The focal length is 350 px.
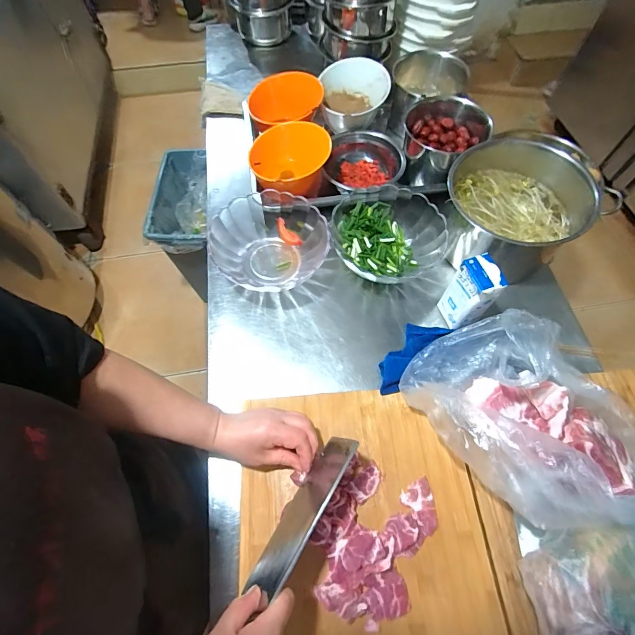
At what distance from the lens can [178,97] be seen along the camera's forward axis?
213.5cm

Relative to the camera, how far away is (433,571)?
0.416 meters

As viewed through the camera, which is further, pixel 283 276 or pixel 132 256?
pixel 132 256

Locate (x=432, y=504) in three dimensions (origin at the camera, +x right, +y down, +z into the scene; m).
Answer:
(0.143, 0.233, 0.438)

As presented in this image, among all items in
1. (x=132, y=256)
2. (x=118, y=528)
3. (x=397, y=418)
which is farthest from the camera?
(x=132, y=256)

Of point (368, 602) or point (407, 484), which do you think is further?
point (407, 484)

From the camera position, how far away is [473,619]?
0.397 metres

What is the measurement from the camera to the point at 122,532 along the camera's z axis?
284 mm

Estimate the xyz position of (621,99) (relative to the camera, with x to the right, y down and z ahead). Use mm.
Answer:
(1592, -1138, 1843)

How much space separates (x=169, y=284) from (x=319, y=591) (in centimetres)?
145.1

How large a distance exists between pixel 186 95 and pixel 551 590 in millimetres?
2617

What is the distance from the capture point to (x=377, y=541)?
411 mm

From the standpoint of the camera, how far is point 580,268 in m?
1.870

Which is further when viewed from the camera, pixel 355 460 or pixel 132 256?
pixel 132 256

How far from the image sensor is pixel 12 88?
4.433 ft

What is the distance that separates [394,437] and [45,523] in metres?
0.387

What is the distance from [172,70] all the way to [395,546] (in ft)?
8.750

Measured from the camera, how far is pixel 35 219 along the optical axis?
1.245 meters

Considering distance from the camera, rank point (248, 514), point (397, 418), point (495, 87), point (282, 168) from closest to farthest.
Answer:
point (248, 514)
point (397, 418)
point (282, 168)
point (495, 87)

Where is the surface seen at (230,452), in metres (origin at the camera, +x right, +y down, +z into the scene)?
(-0.104, 0.163, 0.423)

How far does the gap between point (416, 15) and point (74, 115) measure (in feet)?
5.202

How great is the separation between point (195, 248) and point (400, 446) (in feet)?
2.871

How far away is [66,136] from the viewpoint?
1.565 meters
